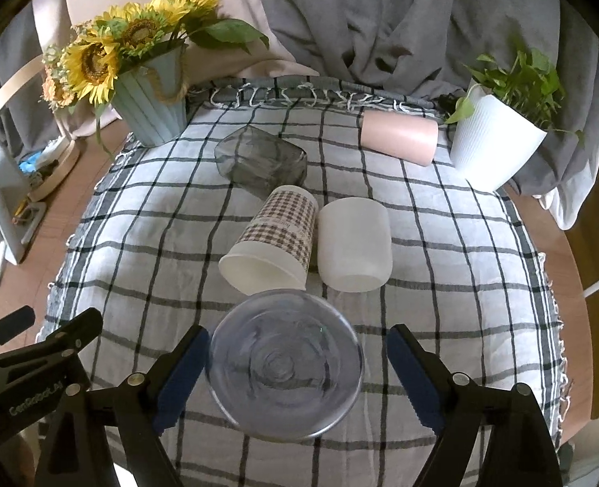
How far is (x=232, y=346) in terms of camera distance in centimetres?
9.7

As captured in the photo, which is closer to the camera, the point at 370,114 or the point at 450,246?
the point at 450,246

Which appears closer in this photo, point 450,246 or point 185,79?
point 450,246

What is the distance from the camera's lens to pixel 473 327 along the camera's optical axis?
20.4 cm

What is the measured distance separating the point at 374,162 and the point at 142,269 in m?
0.325

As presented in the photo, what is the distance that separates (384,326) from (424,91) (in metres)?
0.438

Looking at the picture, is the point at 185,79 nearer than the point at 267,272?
No

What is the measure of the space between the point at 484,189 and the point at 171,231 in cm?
45.7

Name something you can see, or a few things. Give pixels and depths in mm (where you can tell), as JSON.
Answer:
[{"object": "pink cup", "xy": [399, 138], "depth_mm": 299}, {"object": "checked paper cup", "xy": [274, 241], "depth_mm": 179}, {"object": "sunflower vase", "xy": [152, 103], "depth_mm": 281}, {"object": "grey glass", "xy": [262, 162]}, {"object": "white cup", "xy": [353, 245], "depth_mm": 191}, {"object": "clear plastic cup", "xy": [286, 363]}]

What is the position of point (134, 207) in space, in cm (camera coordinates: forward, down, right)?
(28.1, -5.3, -22.2)

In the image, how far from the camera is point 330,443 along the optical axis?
153 mm

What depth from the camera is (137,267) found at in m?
0.235

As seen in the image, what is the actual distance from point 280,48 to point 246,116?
17.7 cm

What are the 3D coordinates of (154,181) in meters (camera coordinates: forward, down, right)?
(0.306, -0.092, -0.206)

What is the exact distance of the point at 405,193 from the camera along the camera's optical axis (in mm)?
299

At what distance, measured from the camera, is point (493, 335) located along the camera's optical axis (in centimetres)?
19.7

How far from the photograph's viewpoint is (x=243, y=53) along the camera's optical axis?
36.3cm

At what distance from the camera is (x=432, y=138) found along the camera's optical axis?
27.9cm
